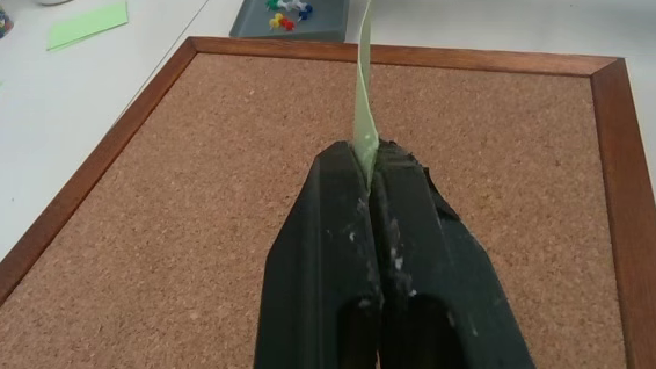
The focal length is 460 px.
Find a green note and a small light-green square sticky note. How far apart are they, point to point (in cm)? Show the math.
Green note: at (364, 130), depth ~ 9.5 cm
Small light-green square sticky note: at (84, 26), depth ~ 44.8 cm
Gap across the image ~ 25.8 cm
Depth gap = 44.8 - 9.5 = 35.3 cm
Distance = sqrt(gap across the image**2 + depth gap**2) = sqrt(25.8**2 + 35.3**2) = 43.7 cm
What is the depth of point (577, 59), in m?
0.262
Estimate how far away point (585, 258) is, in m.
0.180
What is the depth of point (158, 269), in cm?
21.2
